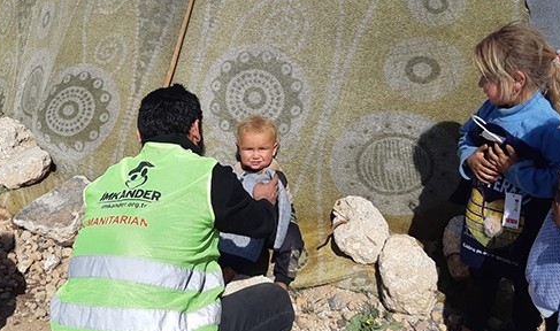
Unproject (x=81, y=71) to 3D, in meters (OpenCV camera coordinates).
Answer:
(-1.26, -0.59, 4.16)

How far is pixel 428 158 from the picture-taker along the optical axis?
3641 mm

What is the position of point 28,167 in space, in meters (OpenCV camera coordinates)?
(-1.55, 0.01, 4.06)

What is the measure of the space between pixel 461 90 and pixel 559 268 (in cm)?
141

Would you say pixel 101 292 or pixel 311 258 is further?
pixel 311 258

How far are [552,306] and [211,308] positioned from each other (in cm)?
122

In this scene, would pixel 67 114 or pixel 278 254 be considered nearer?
pixel 278 254

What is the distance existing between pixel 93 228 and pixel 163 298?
33cm

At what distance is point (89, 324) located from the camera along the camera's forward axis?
2.17 meters

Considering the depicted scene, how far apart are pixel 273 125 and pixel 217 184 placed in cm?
121

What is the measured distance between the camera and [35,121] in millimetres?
4311

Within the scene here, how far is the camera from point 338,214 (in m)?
3.60

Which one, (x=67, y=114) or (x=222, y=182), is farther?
(x=67, y=114)

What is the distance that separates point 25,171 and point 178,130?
206 centimetres

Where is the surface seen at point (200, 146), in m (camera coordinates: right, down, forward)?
(-0.45, -0.11, 3.81)

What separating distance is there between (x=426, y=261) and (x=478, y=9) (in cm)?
136

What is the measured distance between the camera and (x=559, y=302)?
245cm

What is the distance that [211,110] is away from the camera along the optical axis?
150 inches

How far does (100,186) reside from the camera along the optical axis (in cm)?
231

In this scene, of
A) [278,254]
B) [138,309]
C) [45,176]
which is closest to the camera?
[138,309]

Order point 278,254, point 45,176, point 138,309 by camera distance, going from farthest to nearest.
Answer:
point 45,176
point 278,254
point 138,309

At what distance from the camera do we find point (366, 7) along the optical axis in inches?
145

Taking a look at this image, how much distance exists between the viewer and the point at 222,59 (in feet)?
12.5
